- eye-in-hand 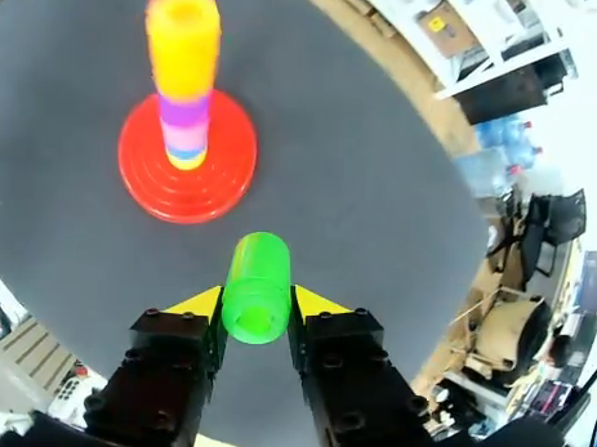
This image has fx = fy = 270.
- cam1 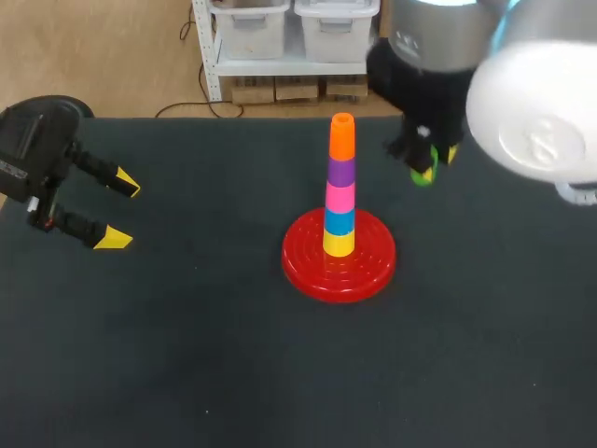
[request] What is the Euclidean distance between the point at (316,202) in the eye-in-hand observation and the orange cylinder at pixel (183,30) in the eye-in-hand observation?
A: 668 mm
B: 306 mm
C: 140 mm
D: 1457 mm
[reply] B
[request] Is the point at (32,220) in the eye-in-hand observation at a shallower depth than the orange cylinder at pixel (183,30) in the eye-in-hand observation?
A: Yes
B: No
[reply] B
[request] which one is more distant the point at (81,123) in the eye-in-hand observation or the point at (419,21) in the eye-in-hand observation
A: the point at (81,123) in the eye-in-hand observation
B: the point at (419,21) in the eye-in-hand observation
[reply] B
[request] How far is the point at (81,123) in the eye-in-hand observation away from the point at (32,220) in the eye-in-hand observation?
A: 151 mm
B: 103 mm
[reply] A
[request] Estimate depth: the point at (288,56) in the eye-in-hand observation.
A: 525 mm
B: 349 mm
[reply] B
